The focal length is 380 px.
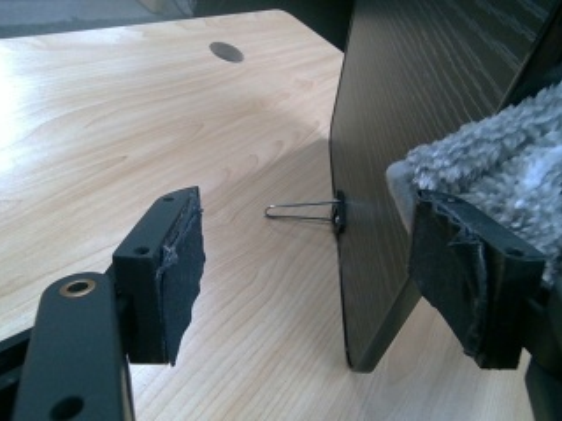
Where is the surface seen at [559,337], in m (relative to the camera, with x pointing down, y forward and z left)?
(0.020, 0.062, -0.044)

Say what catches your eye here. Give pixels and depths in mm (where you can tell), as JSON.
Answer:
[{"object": "table", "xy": [72, 132], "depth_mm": 322}, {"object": "wire binder clip", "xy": [309, 211]}, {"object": "cloth", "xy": [545, 165], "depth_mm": 105}]

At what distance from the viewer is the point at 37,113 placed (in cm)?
32.1

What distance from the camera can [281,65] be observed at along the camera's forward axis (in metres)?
0.558

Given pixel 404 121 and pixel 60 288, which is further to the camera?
pixel 404 121

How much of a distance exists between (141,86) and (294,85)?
0.220 meters

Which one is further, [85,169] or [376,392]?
[85,169]

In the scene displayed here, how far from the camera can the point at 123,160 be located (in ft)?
1.068

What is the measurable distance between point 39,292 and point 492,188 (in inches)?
9.82

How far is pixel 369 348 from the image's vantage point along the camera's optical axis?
249 mm

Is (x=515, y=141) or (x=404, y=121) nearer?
(x=515, y=141)

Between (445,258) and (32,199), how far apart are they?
28.3 centimetres

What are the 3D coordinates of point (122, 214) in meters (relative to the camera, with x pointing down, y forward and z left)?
(0.003, 0.290, 0.123)

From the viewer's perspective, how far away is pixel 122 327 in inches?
2.74

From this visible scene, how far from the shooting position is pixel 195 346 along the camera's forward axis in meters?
0.250

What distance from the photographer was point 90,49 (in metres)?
0.407

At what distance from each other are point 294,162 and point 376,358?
0.750 feet

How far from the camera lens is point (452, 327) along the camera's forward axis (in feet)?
0.283
